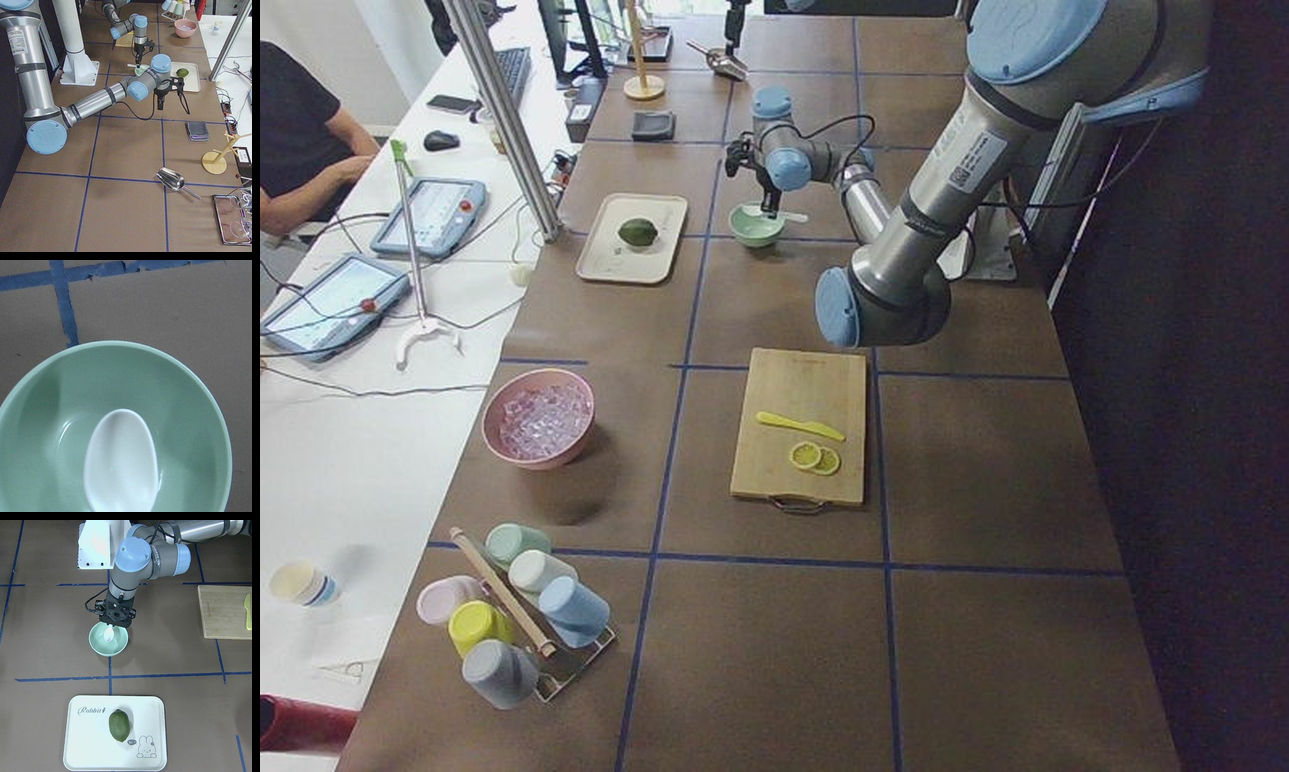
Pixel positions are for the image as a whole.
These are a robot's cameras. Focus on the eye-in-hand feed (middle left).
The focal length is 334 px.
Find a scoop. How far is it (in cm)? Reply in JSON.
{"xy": [121, 472], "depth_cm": 16.9}
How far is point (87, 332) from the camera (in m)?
0.233
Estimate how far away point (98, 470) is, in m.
0.169
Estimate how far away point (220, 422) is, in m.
0.192
